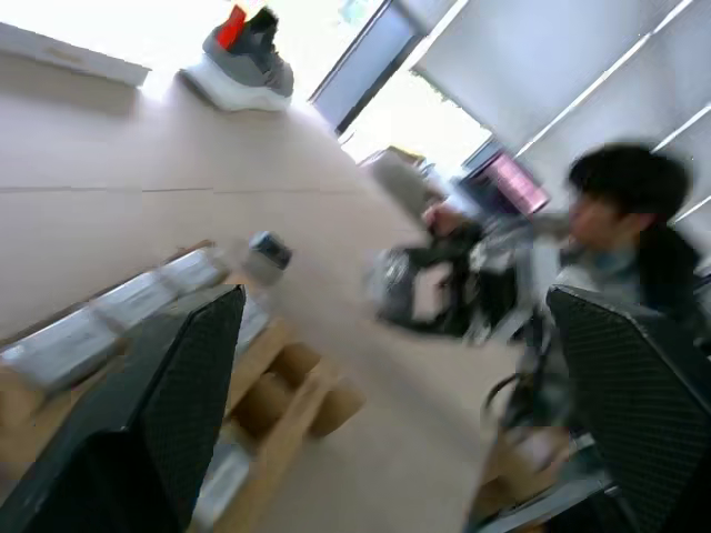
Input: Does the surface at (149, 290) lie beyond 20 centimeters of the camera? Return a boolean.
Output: true
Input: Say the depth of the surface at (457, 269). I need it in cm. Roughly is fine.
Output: about 37 centimeters
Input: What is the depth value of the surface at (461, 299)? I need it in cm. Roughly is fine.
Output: about 37 centimeters
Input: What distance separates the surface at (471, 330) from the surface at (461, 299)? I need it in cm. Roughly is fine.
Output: about 3 centimeters
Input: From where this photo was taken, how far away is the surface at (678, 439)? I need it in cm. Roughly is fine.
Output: about 6 centimeters
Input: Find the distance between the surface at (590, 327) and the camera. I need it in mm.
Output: about 87 millimeters
